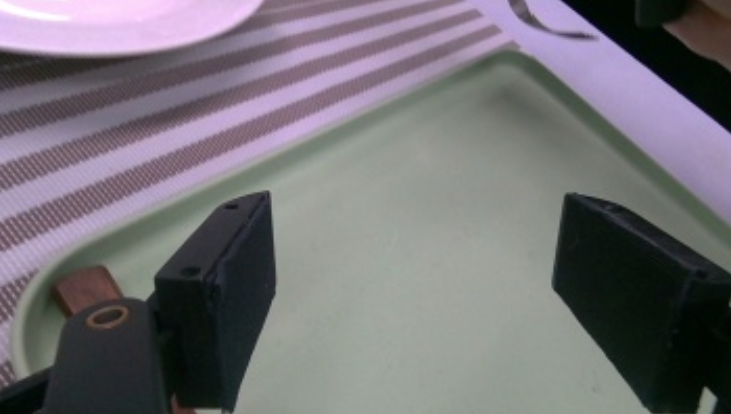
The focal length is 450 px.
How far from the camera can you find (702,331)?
7.0 cm

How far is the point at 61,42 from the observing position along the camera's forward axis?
0.552 feet

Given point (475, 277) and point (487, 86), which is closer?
point (475, 277)

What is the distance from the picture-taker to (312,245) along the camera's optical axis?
0.639 ft

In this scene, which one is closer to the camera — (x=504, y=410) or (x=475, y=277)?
(x=504, y=410)

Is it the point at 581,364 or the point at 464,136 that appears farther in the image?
the point at 464,136

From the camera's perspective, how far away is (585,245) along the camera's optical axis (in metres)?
0.093

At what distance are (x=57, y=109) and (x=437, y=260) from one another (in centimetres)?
17.8

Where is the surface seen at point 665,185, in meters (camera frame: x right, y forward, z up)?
(0.230, 0.343, 0.017)

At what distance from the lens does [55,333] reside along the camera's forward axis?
5.41 inches

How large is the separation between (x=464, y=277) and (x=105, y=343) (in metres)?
0.179

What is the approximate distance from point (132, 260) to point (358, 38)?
21.6 cm

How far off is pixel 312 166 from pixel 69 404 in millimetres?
177

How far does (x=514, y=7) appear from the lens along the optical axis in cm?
45.9

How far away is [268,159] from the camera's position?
0.200m

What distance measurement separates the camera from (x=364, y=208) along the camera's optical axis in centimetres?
21.9

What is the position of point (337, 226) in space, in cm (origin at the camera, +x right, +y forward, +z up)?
(-1.3, 20.6, -0.9)
